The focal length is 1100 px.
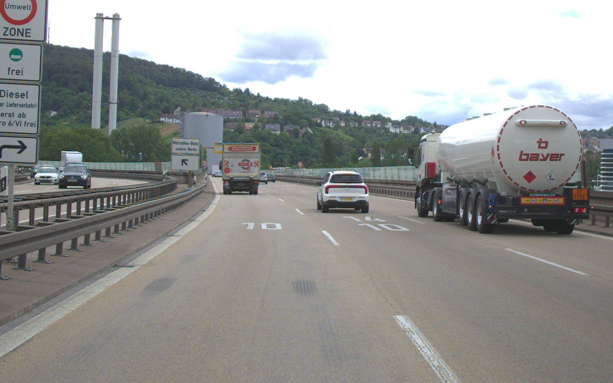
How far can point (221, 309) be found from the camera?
12.7m

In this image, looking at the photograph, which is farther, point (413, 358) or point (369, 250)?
point (369, 250)

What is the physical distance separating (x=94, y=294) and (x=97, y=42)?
4029 millimetres

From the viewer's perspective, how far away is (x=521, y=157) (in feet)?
90.3

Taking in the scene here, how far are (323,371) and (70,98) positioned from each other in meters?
8.49

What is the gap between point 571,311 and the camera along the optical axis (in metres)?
13.0

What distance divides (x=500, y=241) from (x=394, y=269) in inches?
337

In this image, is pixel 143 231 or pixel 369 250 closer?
pixel 369 250

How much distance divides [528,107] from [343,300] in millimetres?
16943

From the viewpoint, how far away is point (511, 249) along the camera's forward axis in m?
24.0

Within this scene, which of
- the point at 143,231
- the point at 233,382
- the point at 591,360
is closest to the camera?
the point at 233,382

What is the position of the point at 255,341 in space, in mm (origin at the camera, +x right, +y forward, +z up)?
(-477, 10249, -1390)

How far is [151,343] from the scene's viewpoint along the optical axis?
10143 millimetres

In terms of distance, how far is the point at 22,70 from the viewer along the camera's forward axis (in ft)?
52.3

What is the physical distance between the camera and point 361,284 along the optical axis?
1583 cm

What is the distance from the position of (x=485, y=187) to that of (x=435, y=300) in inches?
734

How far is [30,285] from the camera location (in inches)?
548

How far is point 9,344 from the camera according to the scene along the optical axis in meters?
9.90

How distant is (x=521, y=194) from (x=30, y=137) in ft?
51.4

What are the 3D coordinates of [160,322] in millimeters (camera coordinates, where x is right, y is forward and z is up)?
(-1535, 11592, -1363)

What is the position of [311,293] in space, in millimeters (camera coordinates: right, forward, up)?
(69, 14600, -1334)

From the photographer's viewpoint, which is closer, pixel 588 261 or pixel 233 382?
pixel 233 382

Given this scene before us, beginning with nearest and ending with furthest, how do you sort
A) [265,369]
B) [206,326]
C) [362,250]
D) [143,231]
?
1. [265,369]
2. [206,326]
3. [362,250]
4. [143,231]
